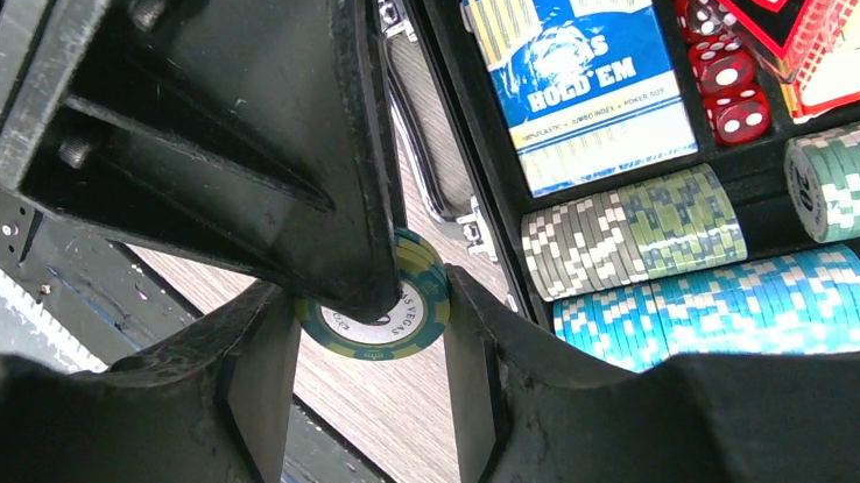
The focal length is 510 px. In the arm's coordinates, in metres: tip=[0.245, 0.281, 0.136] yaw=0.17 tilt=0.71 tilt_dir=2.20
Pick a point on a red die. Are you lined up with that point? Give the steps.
Red die: at (737, 107)
Going straight down, the gripper lands at: (460, 190)
Gap right in the picture ≈ 0.108 m
Gap up in the picture ≈ 0.046 m
Picture right, in the arm's axes = (cos(yaw), sin(yaw)) = (cos(0.17), sin(0.17)) = (0.986, 0.169)
Picture up, in the arm's axes = (-sin(yaw), cos(yaw)) = (-0.169, 0.986)
Move = gap right × picture right + gap up × picture up = 0.108 × (0.986, 0.169) + 0.046 × (-0.169, 0.986) = (0.099, 0.064) m
Target = tip + move = (0.245, 0.281) + (0.099, 0.064) = (0.344, 0.345) m
Length of the move = √(0.099² + 0.064²) = 0.118 m
Lined up (within 0.02 m)? 0.118 ≥ 0.02, so no
